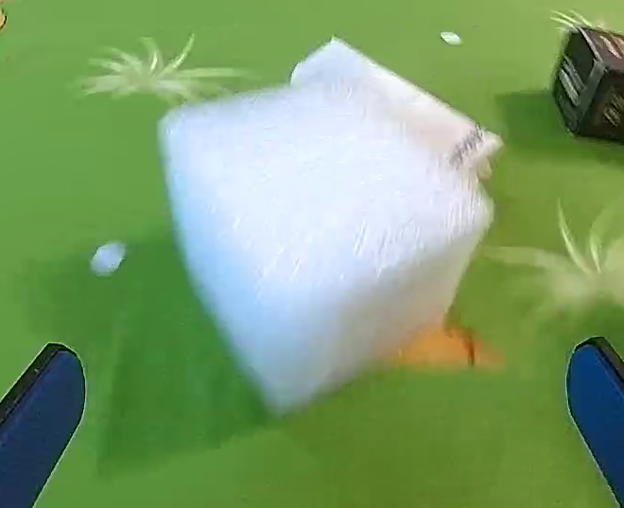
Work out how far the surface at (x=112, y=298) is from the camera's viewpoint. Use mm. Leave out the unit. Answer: 166
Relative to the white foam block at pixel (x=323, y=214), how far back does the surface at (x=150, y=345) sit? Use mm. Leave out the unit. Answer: 32
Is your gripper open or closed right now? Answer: My gripper is open, with its two fingers spread wide apart.
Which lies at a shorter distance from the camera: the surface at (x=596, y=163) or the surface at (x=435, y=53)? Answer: surface at (x=596, y=163)
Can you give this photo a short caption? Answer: Blurry white block above a green patterned surface
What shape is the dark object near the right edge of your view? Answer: Roughly a cube
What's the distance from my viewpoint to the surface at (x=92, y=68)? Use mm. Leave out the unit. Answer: 235
